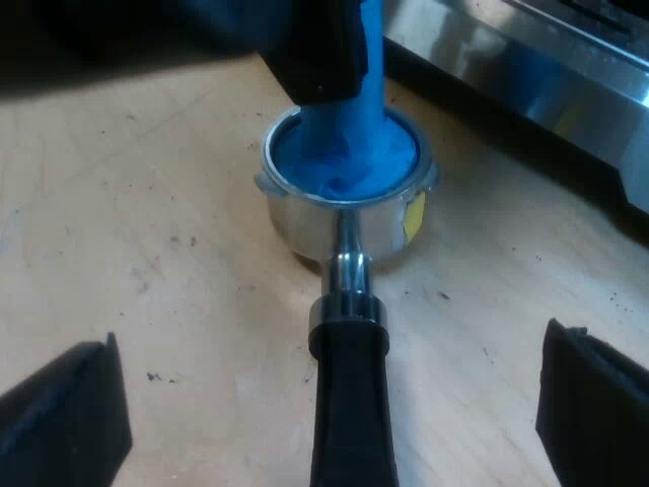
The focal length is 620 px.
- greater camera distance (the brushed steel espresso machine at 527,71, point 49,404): The brushed steel espresso machine at 527,71.
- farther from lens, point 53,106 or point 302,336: Point 53,106.
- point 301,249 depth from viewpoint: 21.9 cm.
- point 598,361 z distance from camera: 9.3 cm.
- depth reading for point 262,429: 19.5 cm.
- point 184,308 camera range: 22.0 cm.
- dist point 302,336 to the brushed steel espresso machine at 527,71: 13.1 cm.
